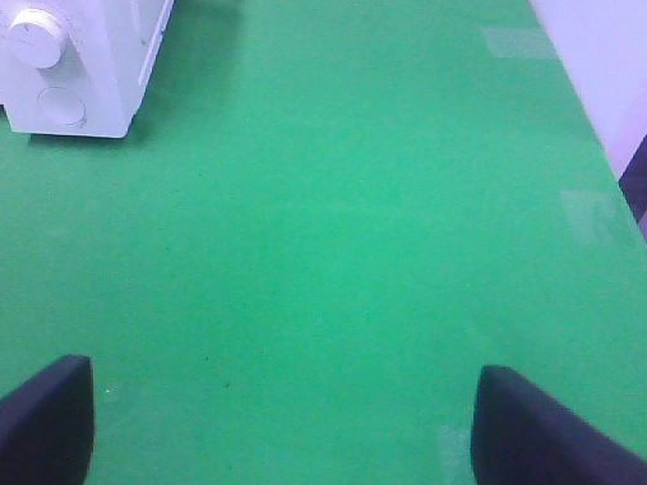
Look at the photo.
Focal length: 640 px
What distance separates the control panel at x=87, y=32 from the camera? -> ~43.7 centimetres
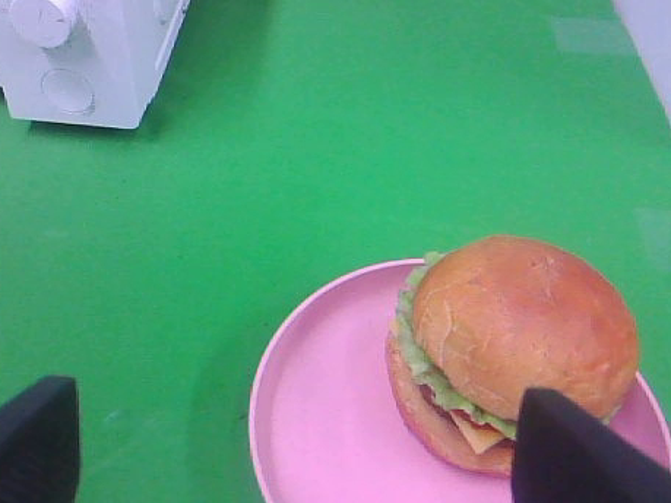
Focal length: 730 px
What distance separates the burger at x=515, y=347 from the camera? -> ~31.5 centimetres
